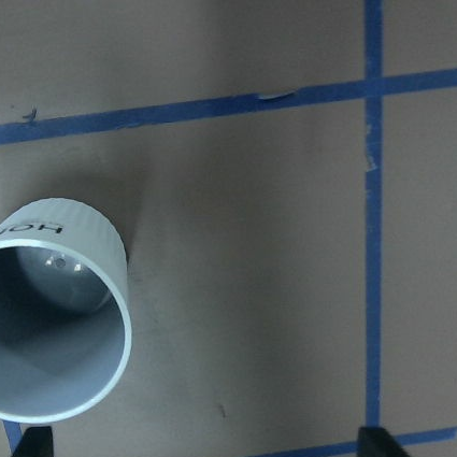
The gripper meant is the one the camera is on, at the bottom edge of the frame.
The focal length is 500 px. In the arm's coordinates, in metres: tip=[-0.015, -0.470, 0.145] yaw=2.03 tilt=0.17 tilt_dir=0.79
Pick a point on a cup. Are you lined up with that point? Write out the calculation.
Cup: at (23, 327)
Where the gripper would land: (170, 287)
Gap right in the picture ≈ -0.085 m
Gap up in the picture ≈ -0.012 m
Picture right, in the arm's axes = (cos(yaw), sin(yaw)) = (cos(2.03), sin(2.03)) = (-0.443, 0.896)
Picture up, in the arm's axes = (-sin(yaw), cos(yaw)) = (-0.896, -0.443)
Move = gap right · picture right + gap up · picture up = -0.085 · (-0.443, 0.896) + (-0.012) · (-0.896, -0.443) = (0.048, -0.071) m
New position = tip + move = (-0.015, -0.470) + (0.048, -0.071) = (0.033, -0.541) m
Length of the move = √(0.048² + (-0.071)²) = 0.086 m
Lined up (within 0.02 m)? 0.086 ≥ 0.02, so no
